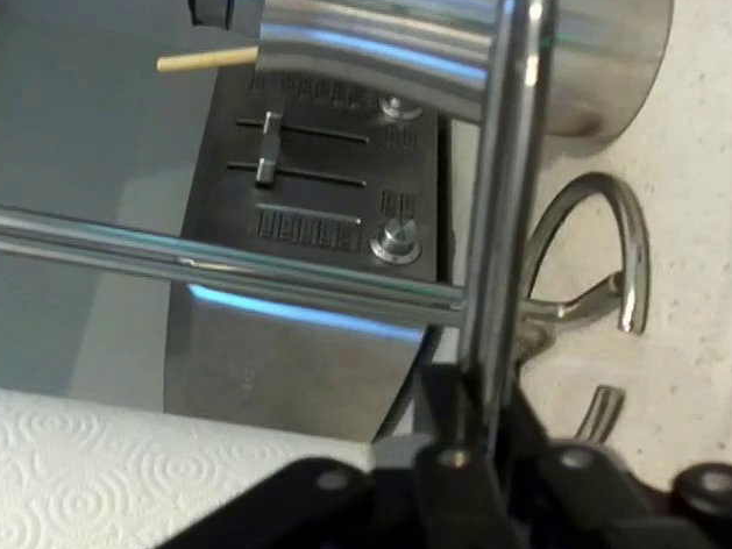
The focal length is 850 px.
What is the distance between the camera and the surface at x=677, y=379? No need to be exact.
30 centimetres

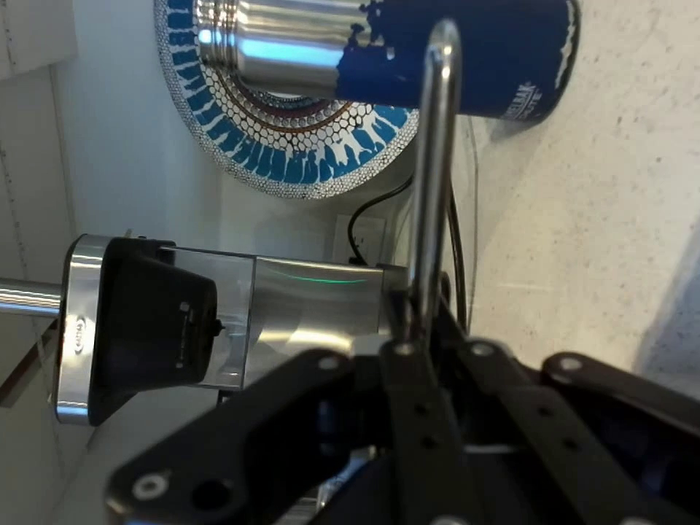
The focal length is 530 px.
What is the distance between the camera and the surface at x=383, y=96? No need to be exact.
30 centimetres

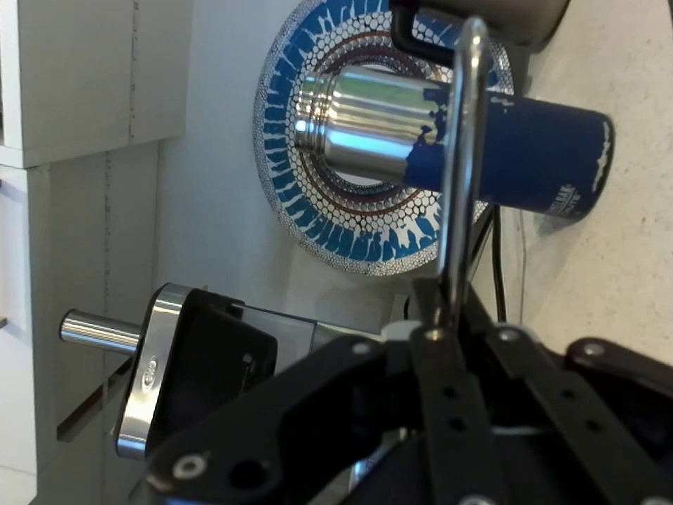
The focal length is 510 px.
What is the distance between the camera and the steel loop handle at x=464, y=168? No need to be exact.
13 centimetres

